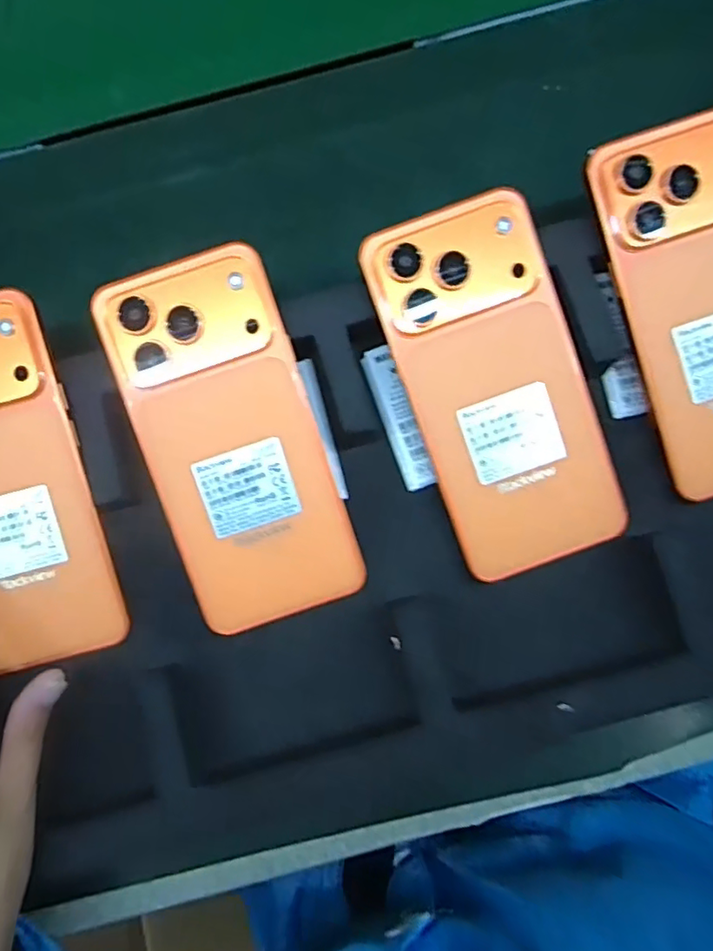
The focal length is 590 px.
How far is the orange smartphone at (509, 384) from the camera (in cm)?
26.2
